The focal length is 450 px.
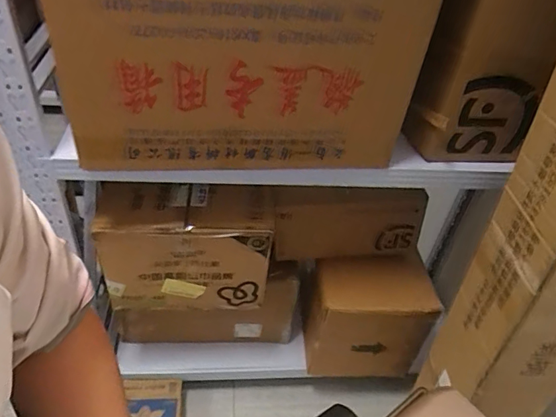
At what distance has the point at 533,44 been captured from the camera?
0.803 m

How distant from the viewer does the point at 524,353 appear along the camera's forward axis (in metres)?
0.865

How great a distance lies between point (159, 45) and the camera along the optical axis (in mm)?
682

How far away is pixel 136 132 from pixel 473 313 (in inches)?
30.29

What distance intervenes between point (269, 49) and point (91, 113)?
31.7cm

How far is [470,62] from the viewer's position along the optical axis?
79.0 centimetres

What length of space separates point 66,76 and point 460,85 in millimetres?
663

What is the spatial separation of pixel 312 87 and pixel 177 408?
3.490 ft

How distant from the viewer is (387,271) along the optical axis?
126.8cm

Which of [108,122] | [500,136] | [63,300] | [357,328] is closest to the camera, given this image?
[63,300]

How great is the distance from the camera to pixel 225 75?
728 millimetres

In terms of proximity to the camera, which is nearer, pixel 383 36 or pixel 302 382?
pixel 383 36

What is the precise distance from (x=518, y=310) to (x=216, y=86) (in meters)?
0.664

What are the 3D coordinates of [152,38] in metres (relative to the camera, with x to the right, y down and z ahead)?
(-0.187, -0.253, 0.672)

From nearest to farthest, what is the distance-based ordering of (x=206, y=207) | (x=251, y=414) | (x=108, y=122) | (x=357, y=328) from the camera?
(x=108, y=122)
(x=206, y=207)
(x=357, y=328)
(x=251, y=414)

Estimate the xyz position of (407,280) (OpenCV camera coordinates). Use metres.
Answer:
(0.357, 0.200, 1.257)

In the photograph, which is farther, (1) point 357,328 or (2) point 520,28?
(1) point 357,328

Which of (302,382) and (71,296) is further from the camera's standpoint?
(302,382)

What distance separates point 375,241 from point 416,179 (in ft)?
1.169

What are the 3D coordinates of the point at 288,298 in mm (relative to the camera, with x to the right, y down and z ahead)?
(30, 266, 1346)

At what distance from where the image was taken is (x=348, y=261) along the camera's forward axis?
1.266 m

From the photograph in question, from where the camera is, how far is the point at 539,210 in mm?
743

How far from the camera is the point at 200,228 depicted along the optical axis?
39.17 inches
